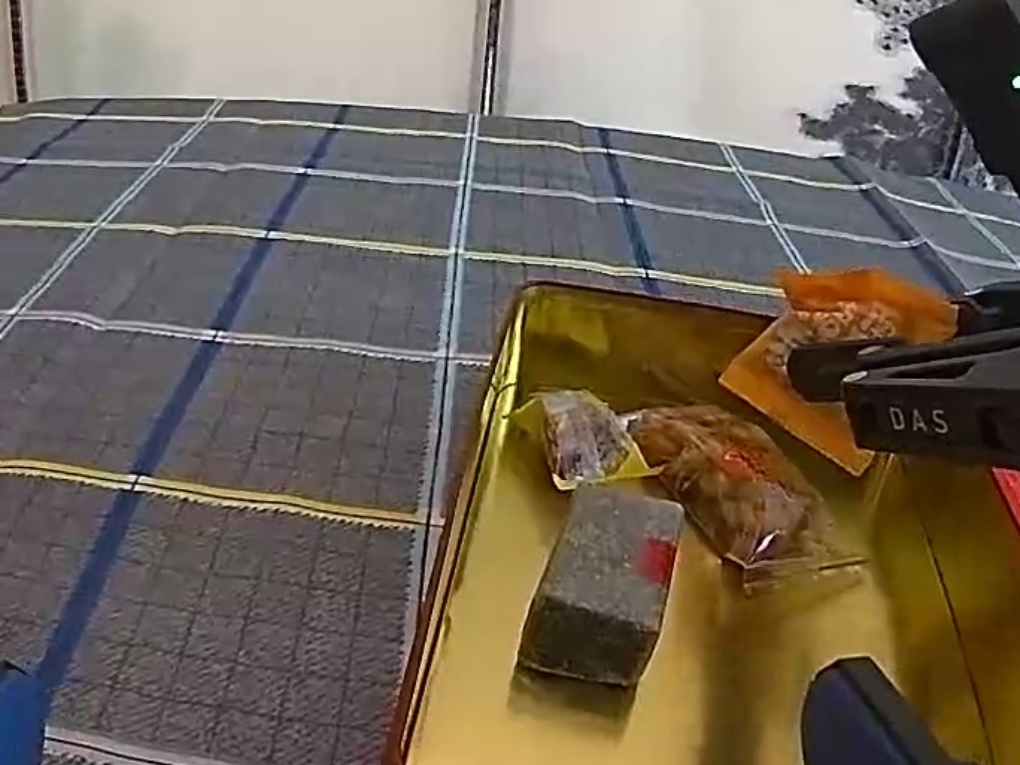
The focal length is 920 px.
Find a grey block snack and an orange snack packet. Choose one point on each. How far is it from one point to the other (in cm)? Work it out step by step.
Grey block snack: pixel (600, 597), depth ≈ 24.6 cm
Orange snack packet: pixel (832, 307), depth ≈ 28.0 cm
Gap in the image plane ≈ 12.0 cm
Depth gap = 28.0 − 24.6 = 3.4 cm
Total distance = √(gap in the image plane² + depth gap²) = √(12.0² + 3.4²) = 12.5 cm
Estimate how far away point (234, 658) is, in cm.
25.6
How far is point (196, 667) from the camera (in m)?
0.252
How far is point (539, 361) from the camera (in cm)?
37.3
